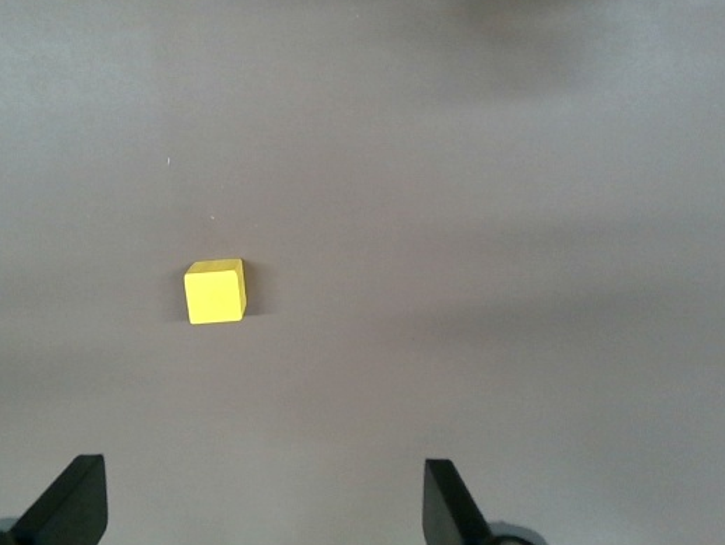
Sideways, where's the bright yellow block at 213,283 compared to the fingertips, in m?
left by 0.070
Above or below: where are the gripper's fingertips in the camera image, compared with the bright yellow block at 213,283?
below
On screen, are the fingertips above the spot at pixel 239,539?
yes
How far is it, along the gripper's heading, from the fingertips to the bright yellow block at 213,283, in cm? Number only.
33.5
